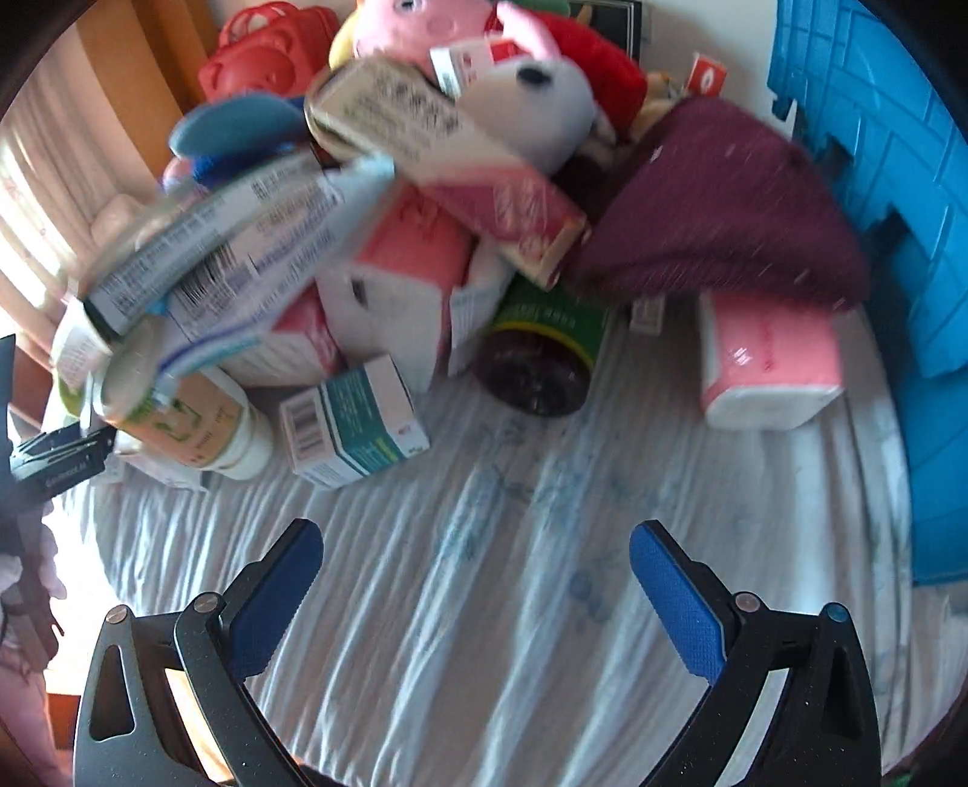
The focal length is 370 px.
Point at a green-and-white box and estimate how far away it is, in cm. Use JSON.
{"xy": [351, 427], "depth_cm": 14.5}
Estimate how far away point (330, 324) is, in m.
0.145
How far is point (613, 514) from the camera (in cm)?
15.2
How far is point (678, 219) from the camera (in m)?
0.069
